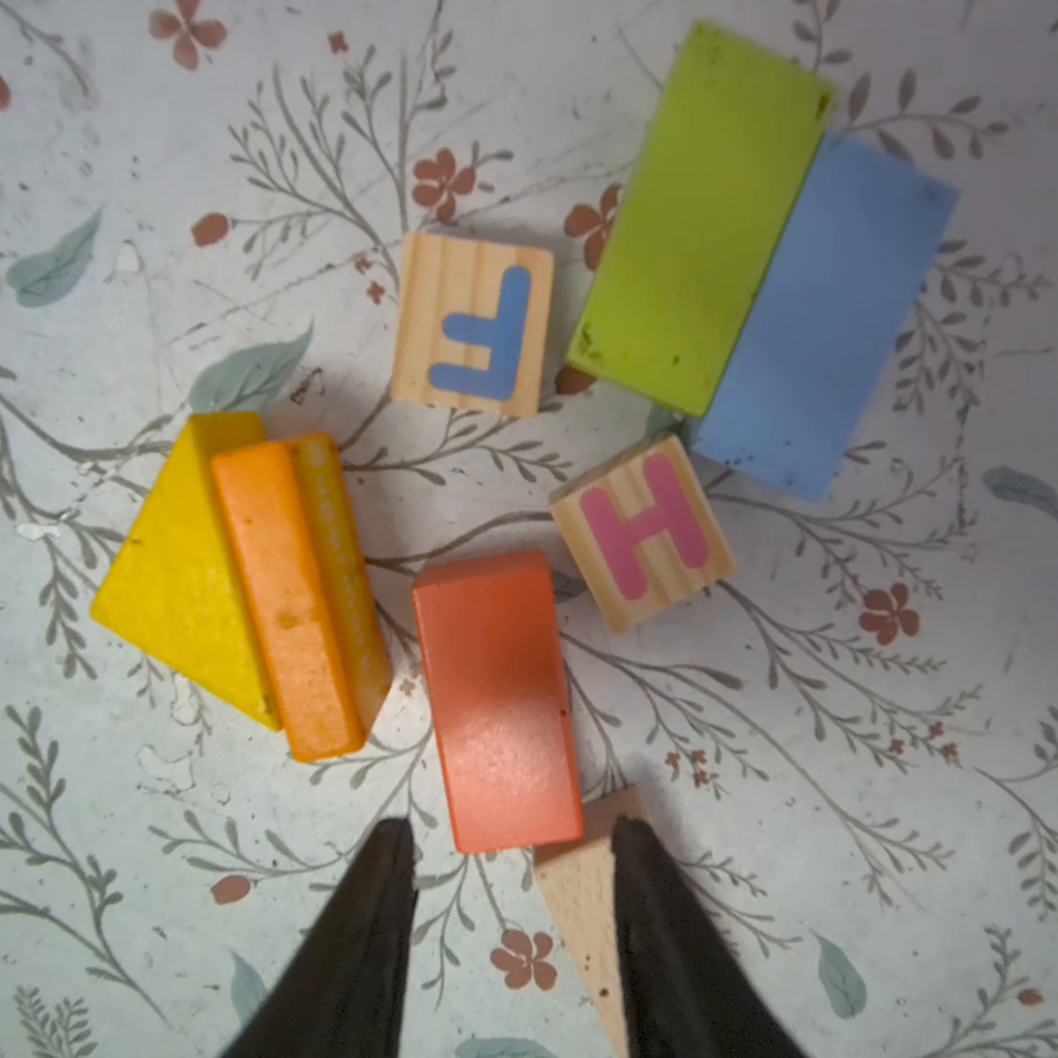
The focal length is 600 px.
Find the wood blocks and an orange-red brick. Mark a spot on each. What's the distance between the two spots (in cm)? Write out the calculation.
Wood blocks: at (502, 643), depth ≈ 12.6 cm
Orange-red brick: at (494, 734), depth ≈ 13.0 cm
Difference in the image plane ≈ 1.9 cm
Depth difference = 13.0 - 12.6 = 0.4 cm
Distance = √(difference in the image plane² + depth difference²) = √(1.9² + 0.4²) = 1.9 cm
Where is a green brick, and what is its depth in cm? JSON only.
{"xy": [700, 220], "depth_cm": 11.4}
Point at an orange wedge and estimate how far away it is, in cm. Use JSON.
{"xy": [285, 597], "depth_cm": 11.0}
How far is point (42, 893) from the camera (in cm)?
15.3
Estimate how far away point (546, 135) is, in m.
0.124
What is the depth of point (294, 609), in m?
0.111
